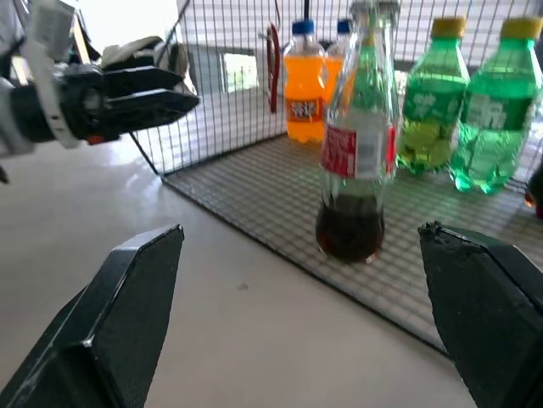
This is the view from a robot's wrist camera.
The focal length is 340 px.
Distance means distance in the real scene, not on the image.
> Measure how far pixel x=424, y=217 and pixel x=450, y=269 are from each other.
261 mm.
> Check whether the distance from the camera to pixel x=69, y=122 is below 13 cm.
Nope.
